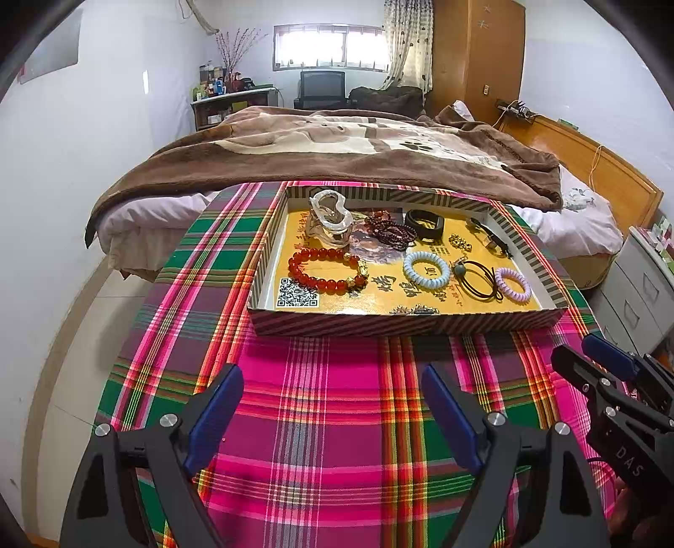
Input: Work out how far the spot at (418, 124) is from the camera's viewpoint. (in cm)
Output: ~147.8 centimeters.
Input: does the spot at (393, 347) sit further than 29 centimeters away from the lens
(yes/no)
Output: No.
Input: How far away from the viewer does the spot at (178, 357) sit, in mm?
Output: ~190 millimeters.
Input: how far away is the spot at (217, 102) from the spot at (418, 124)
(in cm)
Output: ~180.0 centimeters.
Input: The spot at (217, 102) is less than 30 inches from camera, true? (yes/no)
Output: No.
